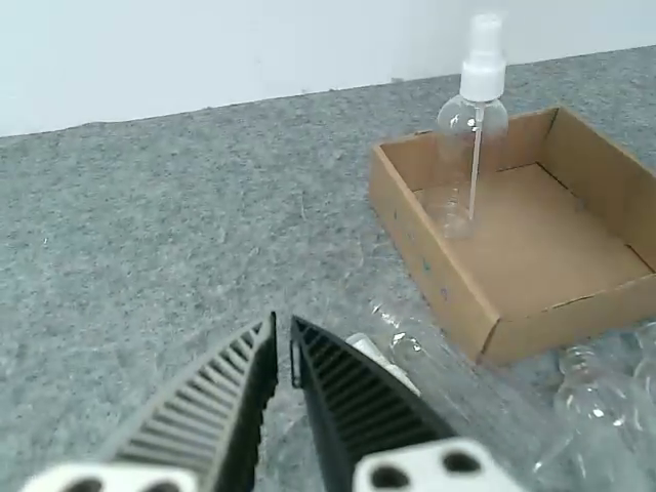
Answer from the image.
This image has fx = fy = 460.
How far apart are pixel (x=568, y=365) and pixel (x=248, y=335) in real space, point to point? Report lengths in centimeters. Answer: About 21.1 cm.
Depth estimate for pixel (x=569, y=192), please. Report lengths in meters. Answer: It's 0.355 m away.
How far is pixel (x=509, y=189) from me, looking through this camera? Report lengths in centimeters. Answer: Estimated at 36.0 cm.
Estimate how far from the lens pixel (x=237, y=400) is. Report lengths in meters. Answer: That's 0.092 m.
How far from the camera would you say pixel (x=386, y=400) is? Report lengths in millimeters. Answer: Approximately 94 mm.
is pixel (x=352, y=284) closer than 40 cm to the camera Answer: yes
